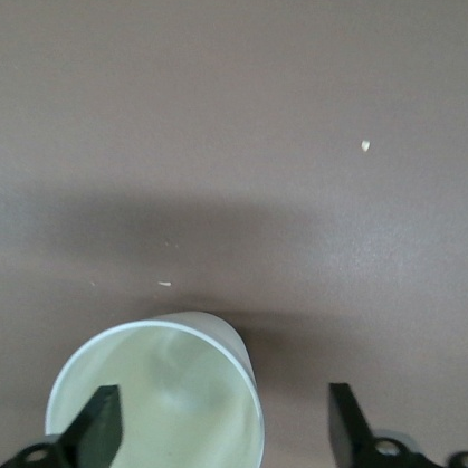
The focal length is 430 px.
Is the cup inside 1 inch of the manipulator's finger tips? no
